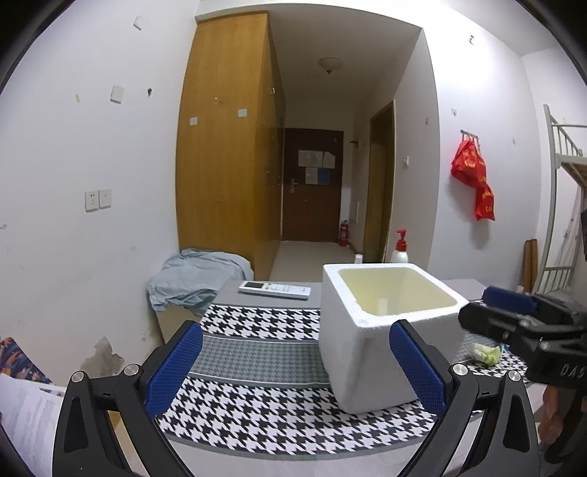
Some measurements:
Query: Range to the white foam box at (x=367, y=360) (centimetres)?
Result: About 21.0 cm.
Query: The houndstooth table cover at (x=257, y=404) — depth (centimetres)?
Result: About 26.9 cm.
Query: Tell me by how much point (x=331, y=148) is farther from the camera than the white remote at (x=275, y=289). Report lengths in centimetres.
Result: About 302.2 cm.
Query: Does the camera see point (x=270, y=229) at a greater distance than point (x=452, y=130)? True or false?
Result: True.
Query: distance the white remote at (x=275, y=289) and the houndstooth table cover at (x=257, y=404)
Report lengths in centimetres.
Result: About 34.9 cm.
